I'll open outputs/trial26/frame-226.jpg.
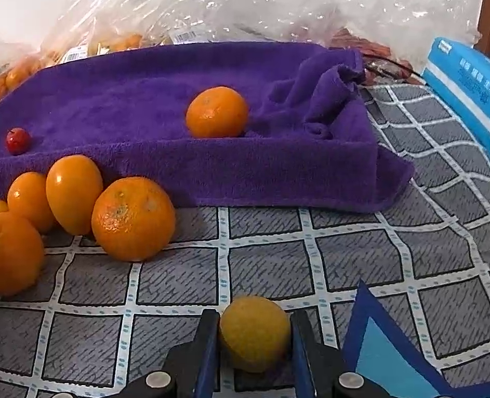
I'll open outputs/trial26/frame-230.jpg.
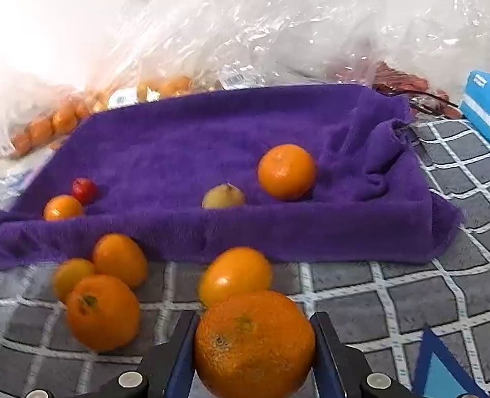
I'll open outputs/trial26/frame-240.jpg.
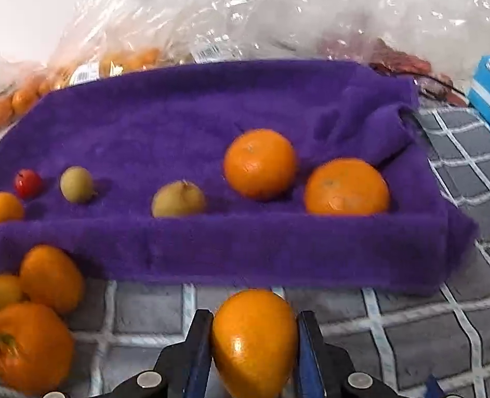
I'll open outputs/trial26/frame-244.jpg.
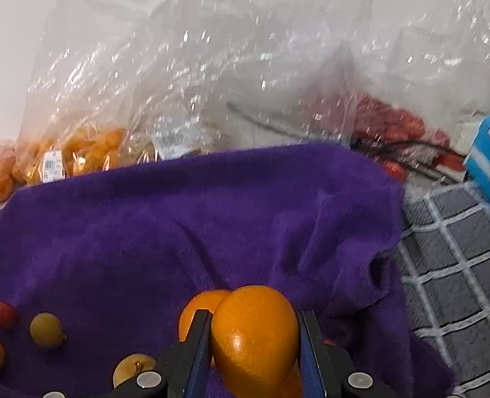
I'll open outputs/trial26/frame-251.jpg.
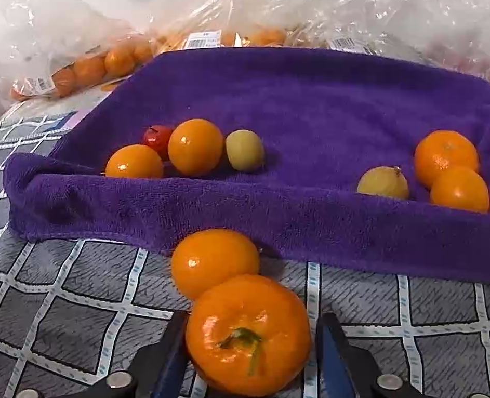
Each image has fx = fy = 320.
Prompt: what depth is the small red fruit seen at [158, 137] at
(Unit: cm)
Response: 20.0 centimetres

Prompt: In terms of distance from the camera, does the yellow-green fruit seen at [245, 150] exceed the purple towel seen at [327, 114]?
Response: no

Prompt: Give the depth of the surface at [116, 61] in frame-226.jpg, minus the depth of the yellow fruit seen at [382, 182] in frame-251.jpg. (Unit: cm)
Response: 16.9 centimetres

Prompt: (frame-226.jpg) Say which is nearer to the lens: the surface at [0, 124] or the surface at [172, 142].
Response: the surface at [172, 142]

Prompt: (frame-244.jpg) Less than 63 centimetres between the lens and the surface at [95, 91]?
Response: yes

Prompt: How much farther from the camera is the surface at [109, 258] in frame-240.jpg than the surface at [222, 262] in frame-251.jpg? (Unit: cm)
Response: 2.4 centimetres

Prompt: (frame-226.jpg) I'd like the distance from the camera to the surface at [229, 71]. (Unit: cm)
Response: 31.2 centimetres

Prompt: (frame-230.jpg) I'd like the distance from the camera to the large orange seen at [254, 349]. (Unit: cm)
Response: 8.5 centimetres

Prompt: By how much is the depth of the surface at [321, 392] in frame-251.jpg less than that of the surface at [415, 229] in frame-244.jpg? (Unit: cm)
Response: 10.9 centimetres

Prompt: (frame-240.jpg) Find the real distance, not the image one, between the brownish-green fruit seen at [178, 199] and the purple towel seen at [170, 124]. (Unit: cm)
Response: 12.5 centimetres

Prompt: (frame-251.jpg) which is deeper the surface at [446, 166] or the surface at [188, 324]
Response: the surface at [446, 166]

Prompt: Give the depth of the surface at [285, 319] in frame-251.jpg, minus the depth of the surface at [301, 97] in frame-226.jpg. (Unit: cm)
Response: -15.8 centimetres

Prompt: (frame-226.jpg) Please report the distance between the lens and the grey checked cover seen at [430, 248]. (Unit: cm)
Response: 14.0 centimetres

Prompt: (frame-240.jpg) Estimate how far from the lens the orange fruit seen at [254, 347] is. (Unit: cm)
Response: 9.1 centimetres

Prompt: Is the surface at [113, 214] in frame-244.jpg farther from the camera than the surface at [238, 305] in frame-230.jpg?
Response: yes

